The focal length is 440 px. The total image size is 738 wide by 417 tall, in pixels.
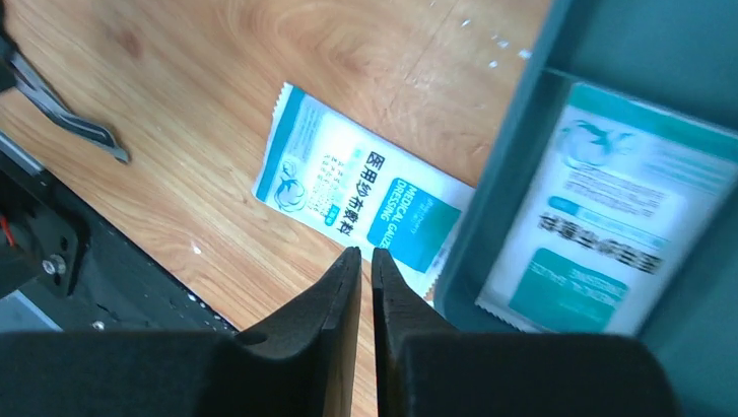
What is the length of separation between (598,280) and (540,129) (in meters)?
0.062

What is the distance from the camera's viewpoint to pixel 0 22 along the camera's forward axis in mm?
258

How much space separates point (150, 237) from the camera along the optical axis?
270mm

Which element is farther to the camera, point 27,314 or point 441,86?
point 27,314

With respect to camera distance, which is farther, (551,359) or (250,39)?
(250,39)

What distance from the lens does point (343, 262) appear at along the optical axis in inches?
4.89

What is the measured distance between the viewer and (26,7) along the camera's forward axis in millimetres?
249

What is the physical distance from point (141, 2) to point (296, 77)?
0.307 feet

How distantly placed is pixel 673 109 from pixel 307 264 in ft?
0.558

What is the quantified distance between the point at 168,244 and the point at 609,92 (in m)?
0.243

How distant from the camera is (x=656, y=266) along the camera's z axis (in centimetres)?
15.4

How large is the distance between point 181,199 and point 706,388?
26.1 centimetres

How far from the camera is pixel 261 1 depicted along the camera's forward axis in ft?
0.619

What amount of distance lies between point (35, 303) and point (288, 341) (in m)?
0.371

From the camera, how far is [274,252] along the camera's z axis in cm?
23.3

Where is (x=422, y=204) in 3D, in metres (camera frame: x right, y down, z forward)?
(0.023, -0.002, 0.187)

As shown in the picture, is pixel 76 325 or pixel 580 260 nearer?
pixel 580 260

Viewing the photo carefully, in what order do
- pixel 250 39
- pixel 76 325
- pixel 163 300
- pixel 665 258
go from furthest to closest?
pixel 76 325
pixel 163 300
pixel 250 39
pixel 665 258

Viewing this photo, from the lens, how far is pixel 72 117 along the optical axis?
25.7cm

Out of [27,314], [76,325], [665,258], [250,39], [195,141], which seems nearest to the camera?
[665,258]

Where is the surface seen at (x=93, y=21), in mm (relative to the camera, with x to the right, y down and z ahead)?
(-145, -99, 232)

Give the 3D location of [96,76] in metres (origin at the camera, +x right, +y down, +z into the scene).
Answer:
(-0.151, -0.073, 0.244)

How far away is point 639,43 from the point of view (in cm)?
13.7
